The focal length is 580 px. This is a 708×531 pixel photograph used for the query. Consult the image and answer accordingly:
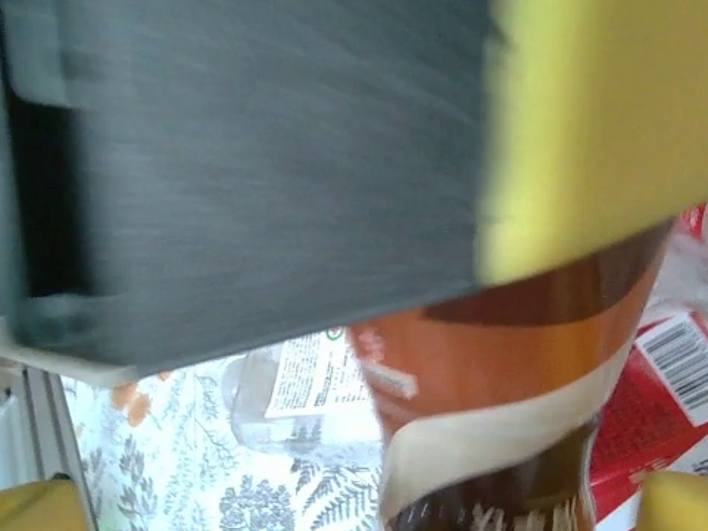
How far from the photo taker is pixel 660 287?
263 mm

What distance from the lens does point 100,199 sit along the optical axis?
0.044 m

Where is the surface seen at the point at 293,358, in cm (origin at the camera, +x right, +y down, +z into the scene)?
(-3.3, 5.1, 31.3)

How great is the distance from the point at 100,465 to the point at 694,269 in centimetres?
44.7

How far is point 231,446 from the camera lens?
1.250ft

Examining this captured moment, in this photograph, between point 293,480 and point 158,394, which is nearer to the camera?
point 293,480

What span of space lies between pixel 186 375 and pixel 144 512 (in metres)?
0.104

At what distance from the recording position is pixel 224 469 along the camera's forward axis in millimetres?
374

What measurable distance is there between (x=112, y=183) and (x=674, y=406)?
0.601 ft

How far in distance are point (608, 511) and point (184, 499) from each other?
29.6 centimetres

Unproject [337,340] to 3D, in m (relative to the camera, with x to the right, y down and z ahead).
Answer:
(-0.008, 0.039, 0.299)

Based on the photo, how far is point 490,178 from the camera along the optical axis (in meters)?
0.037

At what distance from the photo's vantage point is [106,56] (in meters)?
0.041

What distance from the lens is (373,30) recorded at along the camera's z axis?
36 mm

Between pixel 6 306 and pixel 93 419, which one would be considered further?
pixel 93 419

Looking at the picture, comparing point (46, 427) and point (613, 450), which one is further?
point (46, 427)

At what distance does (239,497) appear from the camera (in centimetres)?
35.4

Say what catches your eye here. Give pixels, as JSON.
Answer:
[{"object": "bottle", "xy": [526, 418]}]
